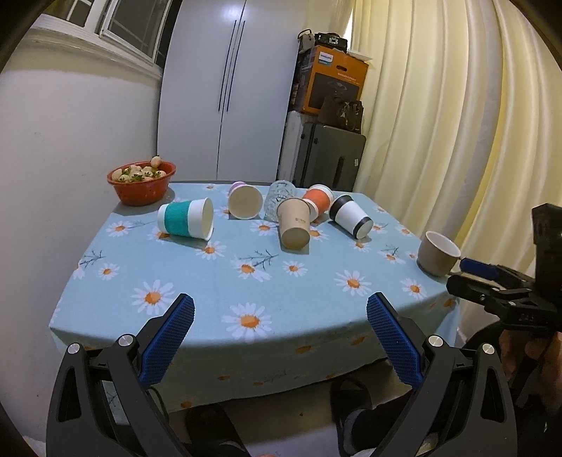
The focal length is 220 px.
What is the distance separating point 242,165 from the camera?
169.1cm

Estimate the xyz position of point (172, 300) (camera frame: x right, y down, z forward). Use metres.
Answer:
(-0.143, 0.084, 0.249)

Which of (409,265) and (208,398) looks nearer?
(208,398)

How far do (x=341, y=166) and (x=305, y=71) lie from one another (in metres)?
0.78

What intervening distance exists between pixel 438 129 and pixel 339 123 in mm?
640

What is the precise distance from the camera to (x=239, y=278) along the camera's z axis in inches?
12.19

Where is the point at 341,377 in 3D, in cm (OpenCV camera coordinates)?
(18.6, 44.1, 54.9)

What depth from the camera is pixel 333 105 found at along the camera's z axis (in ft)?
3.92

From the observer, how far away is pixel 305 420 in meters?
0.43

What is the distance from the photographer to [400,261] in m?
0.42

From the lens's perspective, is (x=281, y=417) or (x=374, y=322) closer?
(x=374, y=322)

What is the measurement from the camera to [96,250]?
27.9cm

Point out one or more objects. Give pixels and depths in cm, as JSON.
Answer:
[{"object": "daisy tablecloth", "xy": [197, 278], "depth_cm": 29.3}, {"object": "orange box", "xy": [334, 83], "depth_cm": 122.3}, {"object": "white cabinet", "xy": [232, 88], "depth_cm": 132.1}]

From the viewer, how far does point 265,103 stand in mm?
1454

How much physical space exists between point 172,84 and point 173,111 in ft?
0.74

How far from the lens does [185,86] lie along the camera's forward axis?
1.21m

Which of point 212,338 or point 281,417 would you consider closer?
point 212,338

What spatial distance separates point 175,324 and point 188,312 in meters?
0.01
